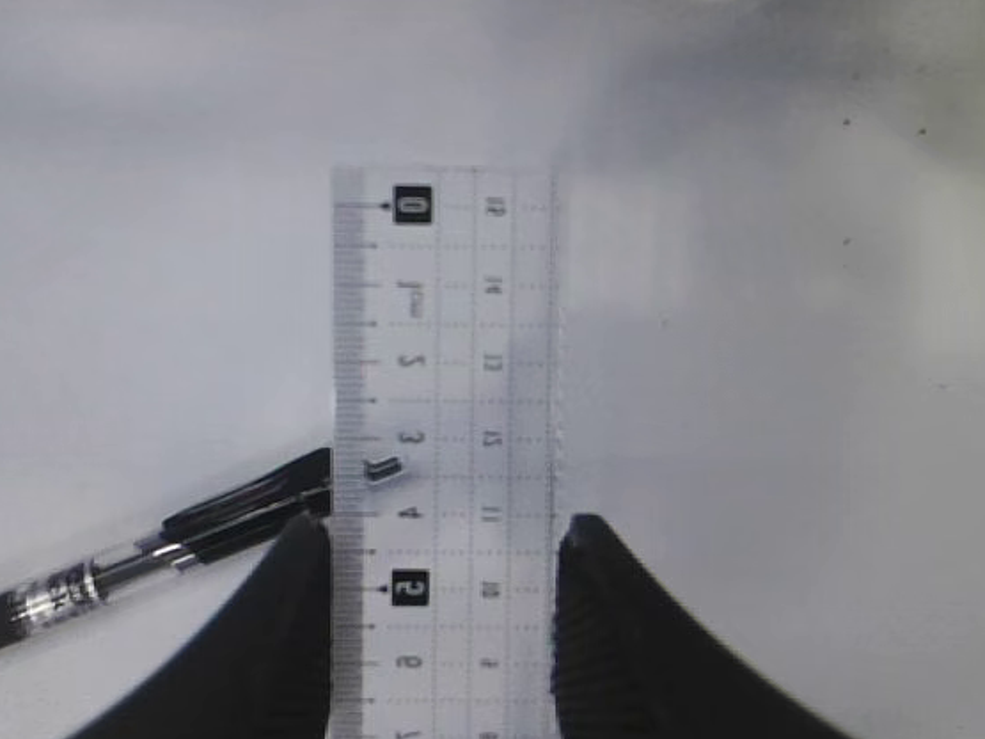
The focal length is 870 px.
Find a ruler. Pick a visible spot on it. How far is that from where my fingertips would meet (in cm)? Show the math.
Where the fingertips would meet: at (441, 541), depth ≈ 12.1 cm
Ruler: at (448, 251), depth ≈ 12.4 cm
Ahead = object depth - fingertip depth = 12.4 - 12.1 = 0.3 cm
Right of the fingertips ≈ 0.1 cm
Down from the fingertips ≈ -4.1 cm
Total distance = √(ahead² + right² + down²) = √(0.3² + 0.1² + (-4.1)²) = 4.1 cm
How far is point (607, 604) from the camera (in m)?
0.091
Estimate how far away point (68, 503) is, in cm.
21.5
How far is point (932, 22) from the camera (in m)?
0.245
